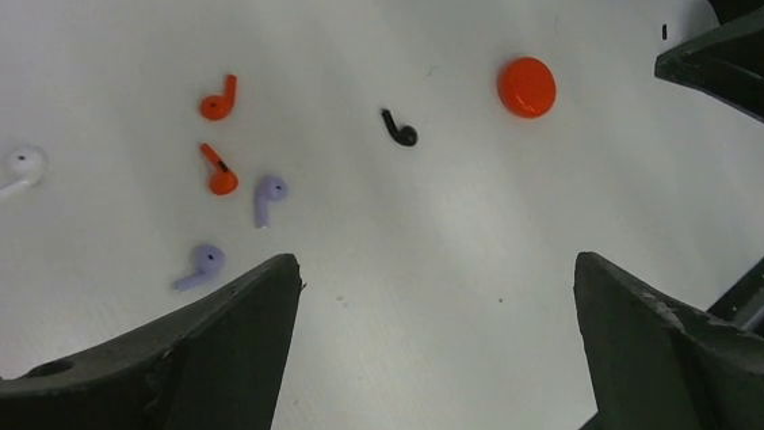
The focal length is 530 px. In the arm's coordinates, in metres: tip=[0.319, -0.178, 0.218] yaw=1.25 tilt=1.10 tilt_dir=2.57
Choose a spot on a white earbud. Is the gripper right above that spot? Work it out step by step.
White earbud: pixel (29, 160)
Going straight down, the gripper lands at: (291, 271)
Offset right in the picture: about -0.139 m
Offset up in the picture: about 0.056 m
Picture right, in the arm's axes = (cos(yaw), sin(yaw)) = (cos(1.25), sin(1.25)) = (0.315, 0.949)
Picture up, in the arm's axes = (-sin(yaw), cos(yaw)) = (-0.949, 0.315)
Move = offset right * picture right + offset up * picture up = -0.139 * (0.315, 0.949) + 0.056 * (-0.949, 0.315) = (-0.097, -0.114) m
New position = tip + move = (0.319, -0.178) + (-0.097, -0.114) = (0.222, -0.292) m
Length of the move = sqrt((-0.097)^2 + (-0.114)^2) = 0.150 m
Lined up (within 0.02 m)? 0.150 >= 0.02, so no
